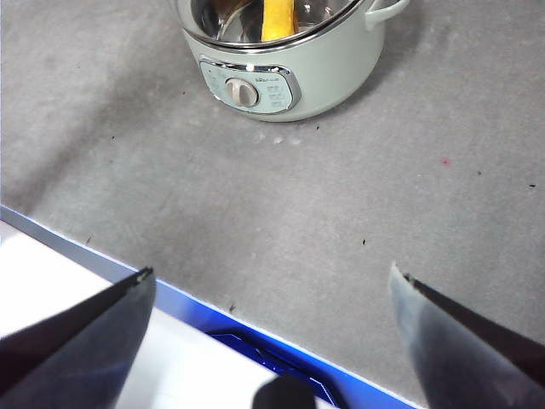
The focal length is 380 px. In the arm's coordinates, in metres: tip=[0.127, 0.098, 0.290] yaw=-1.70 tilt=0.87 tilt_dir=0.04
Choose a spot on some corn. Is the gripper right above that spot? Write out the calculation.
Corn: pixel (278, 19)
Where the gripper would land: (331, 358)
Error right in the image ≈ -0.037 m
Error up in the image ≈ 0.378 m
Image right, in the arm's axes = (cos(yaw), sin(yaw)) = (cos(-1.70), sin(-1.70)) = (-0.129, -0.992)
Image up, in the arm's axes = (-sin(yaw), cos(yaw)) = (0.992, -0.129)
Move = error right · image right + error up · image up = -0.037 · (-0.129, -0.992) + 0.378 · (0.992, -0.129) = (0.380, -0.012) m
New position = tip + move = (0.127, 0.098) + (0.380, -0.012) = (0.507, 0.086) m
Length of the move = √(0.380² + (-0.012)²) = 0.380 m
Lined up (within 0.02 m)? 0.380 ≥ 0.02, so no
